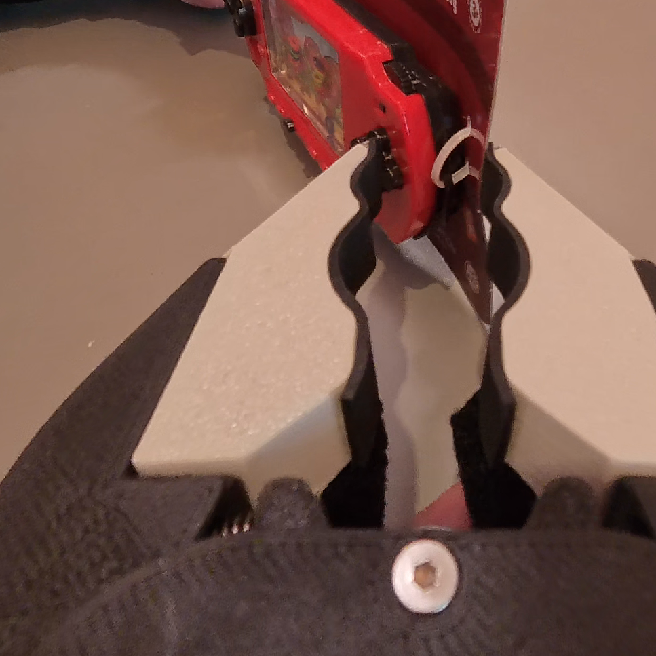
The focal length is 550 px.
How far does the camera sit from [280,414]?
74 millimetres

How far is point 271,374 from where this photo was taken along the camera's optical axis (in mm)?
79

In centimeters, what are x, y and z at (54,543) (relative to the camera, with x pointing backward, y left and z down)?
(-6.8, 2.6, 2.0)

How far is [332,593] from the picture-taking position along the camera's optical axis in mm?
56

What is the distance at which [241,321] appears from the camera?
0.086 meters

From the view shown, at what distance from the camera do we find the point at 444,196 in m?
0.149

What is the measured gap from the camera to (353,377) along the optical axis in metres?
0.077

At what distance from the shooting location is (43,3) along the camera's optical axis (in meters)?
0.414

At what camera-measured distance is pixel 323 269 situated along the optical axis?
3.63 inches

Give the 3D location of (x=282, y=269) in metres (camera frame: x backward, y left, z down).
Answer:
(-0.093, 0.007, -0.010)

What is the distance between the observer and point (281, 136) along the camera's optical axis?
268 millimetres
